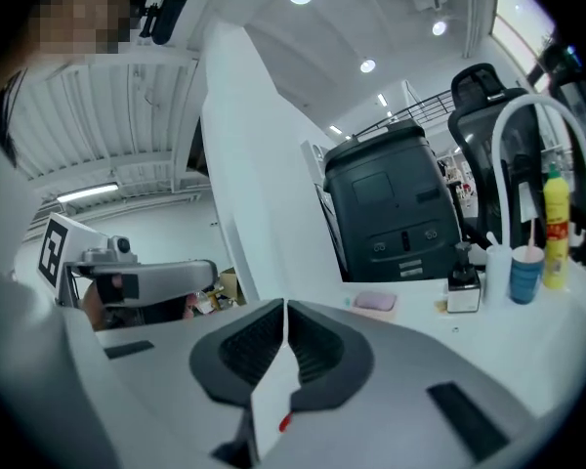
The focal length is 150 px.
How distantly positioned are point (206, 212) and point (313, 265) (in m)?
3.480

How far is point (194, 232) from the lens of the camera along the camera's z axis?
292.2cm

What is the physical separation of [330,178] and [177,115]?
183.5 cm

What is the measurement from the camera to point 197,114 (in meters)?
1.198

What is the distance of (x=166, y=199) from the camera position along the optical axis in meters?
2.444

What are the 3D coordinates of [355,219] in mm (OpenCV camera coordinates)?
(278, -66, 633)

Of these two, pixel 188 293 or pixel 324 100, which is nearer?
pixel 188 293

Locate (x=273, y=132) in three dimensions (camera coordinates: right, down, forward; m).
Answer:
(-0.063, -0.342, 0.431)

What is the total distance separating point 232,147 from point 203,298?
0.735 meters

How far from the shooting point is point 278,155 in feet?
1.394

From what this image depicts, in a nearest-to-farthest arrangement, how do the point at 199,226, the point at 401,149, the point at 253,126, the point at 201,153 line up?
the point at 253,126 < the point at 401,149 < the point at 201,153 < the point at 199,226

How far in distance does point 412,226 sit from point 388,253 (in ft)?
0.502

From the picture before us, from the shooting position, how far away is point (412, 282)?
12.66 inches

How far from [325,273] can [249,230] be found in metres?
0.281

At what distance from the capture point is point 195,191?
2879 millimetres

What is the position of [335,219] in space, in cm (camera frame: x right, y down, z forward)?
(34.2, -12.1, 116.2)

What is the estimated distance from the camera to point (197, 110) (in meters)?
1.145

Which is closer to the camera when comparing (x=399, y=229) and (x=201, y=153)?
(x=399, y=229)

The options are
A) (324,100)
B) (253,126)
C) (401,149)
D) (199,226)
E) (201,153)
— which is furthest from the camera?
(324,100)

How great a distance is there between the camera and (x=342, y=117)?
4.771m

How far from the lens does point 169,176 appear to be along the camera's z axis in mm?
2207

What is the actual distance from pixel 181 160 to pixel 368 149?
102.89 inches

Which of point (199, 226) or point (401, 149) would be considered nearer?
point (401, 149)
